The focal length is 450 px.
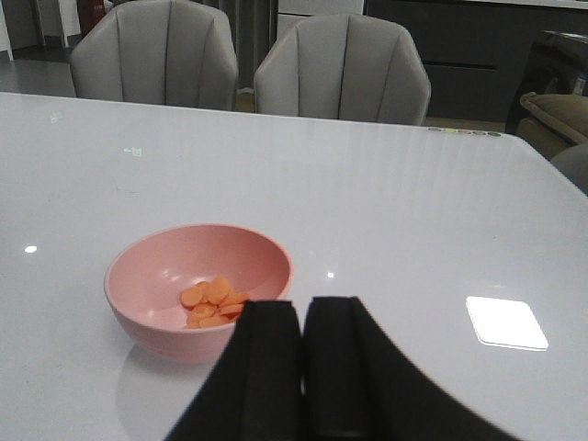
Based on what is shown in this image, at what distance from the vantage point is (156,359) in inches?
12.88

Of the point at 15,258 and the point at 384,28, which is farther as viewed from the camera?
the point at 384,28

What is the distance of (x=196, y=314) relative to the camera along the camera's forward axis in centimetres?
36.0

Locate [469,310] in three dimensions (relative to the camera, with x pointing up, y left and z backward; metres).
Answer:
(-0.088, -0.156, -0.399)

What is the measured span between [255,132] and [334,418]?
0.750 m

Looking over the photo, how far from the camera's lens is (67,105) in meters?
0.877

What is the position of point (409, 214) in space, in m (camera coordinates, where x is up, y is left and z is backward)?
(-0.006, -0.144, -0.553)

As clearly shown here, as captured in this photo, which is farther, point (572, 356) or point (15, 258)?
point (15, 258)

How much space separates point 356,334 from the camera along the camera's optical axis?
0.307 ft

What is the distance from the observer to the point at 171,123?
2.693 ft

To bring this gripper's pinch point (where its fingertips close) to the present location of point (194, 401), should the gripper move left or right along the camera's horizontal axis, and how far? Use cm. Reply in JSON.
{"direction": "left", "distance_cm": 1.9}

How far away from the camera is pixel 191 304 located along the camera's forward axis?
0.366m

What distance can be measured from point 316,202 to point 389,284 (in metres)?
0.175

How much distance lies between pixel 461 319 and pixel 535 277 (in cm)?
11.8

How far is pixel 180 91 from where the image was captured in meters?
1.344

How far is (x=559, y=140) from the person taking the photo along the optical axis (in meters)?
1.253

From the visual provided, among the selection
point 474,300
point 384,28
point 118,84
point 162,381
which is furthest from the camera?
point 118,84

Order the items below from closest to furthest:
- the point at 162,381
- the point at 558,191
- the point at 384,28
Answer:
the point at 162,381, the point at 558,191, the point at 384,28

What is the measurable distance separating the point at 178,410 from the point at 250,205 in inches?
11.52

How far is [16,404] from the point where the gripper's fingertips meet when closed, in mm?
262

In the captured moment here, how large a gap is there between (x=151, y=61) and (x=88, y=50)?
166 mm

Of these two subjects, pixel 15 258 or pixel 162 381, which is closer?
pixel 162 381

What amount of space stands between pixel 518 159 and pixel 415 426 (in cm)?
78.0

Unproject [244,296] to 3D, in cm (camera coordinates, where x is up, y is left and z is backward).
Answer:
(-7.1, 3.9, -37.4)

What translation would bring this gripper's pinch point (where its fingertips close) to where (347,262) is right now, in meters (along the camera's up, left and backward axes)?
(-0.021, -0.053, -0.337)

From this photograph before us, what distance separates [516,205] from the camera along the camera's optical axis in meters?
0.596

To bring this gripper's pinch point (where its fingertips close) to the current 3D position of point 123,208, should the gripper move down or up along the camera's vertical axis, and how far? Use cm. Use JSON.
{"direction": "up", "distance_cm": 3.4}
